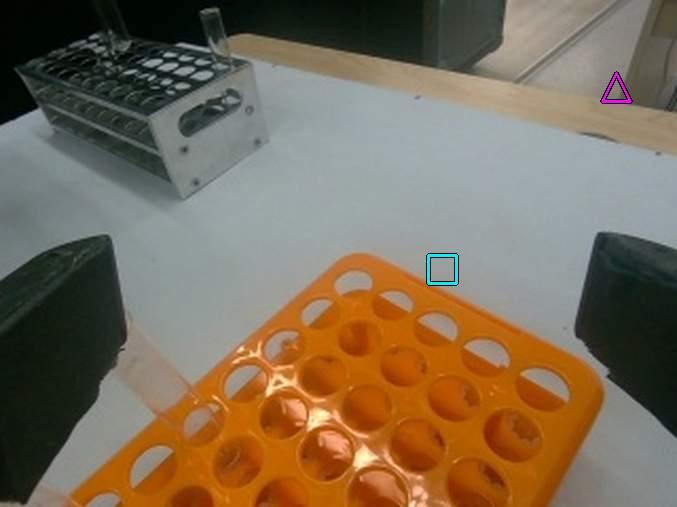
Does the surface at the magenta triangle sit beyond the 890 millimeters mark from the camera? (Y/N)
Y
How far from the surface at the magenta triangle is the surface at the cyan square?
roughly 1926 millimeters
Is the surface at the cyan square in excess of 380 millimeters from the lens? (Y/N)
N
